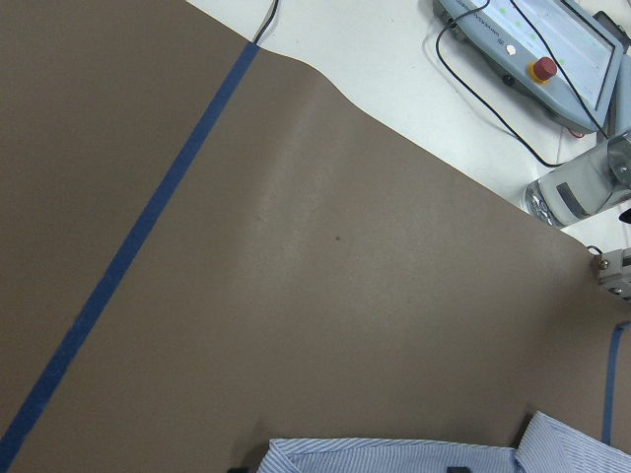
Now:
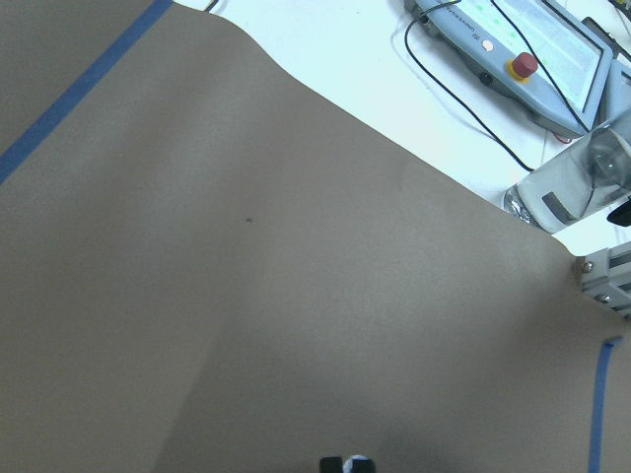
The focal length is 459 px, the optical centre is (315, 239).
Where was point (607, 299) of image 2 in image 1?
[620, 291]
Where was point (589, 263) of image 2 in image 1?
[605, 261]
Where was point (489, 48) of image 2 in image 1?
[512, 52]
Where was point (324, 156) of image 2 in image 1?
[390, 178]
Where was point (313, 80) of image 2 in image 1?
[357, 91]
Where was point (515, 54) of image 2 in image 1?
[535, 57]
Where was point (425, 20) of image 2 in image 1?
[454, 25]
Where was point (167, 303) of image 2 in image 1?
[284, 311]
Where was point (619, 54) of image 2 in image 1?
[628, 47]
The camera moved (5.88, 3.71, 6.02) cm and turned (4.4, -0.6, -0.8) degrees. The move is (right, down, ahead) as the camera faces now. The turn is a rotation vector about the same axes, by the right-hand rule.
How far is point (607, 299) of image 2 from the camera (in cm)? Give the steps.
Match in image 1: (620, 291)
Lens distortion: small
Without the rotation = (620, 291) rotated by (-4.4, 0.6, 0.8) degrees = (630, 332)
Parallax in y = 332 - 299 = 33 px
Pixels from centre = 332 - 239 = 93 px
Depth = (focal length × move down - pixels from centre × move ahead) / parallax = (459 × 3.71 - 93 × 6.02) / 33 = (1702.89 - 559.86) / 33 = 1143.03 / 33 = 34.6 cm
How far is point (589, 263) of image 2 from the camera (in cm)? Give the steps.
Match in image 1: (605, 261)
Lens distortion: small
Without the rotation = (605, 261) rotated by (-4.4, 0.6, 0.8) degrees = (613, 301)
Parallax in y = 301 - 263 = 38 px
Pixels from centre = 301 - 239 = 62 px
Depth = (focal length × move down - pixels from centre × move ahead) / parallax = (459 × 3.71 - 62 × 6.02) / 38 = (1702.89 - 373.24) / 38 = 1329.65 / 38 = 35.0 cm
